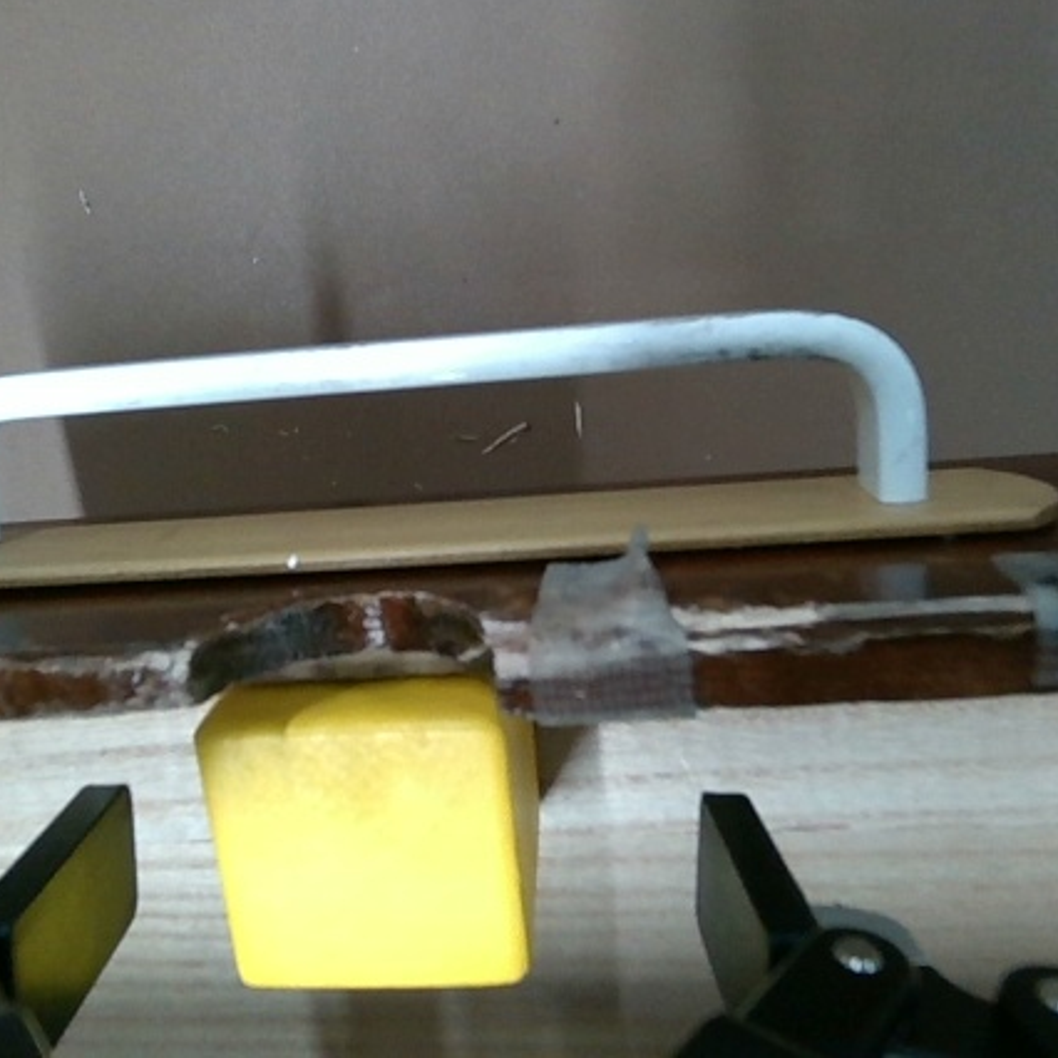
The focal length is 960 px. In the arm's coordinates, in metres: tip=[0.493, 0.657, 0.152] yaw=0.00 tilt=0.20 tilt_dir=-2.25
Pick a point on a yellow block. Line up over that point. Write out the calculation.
Yellow block: pixel (373, 803)
Where the gripper would land: (424, 815)
Offset right in the image ≈ -0.005 m
Offset up in the image ≈ 0.011 m
Image right, in the arm's axes = (cos(yaw), sin(yaw)) = (cos(0.00), sin(0.00)) = (1.000, 0.000)
Image up, in the arm's axes = (-sin(yaw), cos(yaw)) = (0.000, 1.000)
Move = offset right × image right + offset up × image up = -0.005 × (1.000, 0.000) + 0.011 × (0.000, 1.000) = (-0.005, 0.011) m
Target = tip + move = (0.493, 0.657) + (-0.005, 0.011) = (0.488, 0.668) m
Distance to move = √((-0.005)² + 0.011²) = 0.012 m
Lined up to begin with (within 0.02 m)? 0.012 < 0.02, so yes
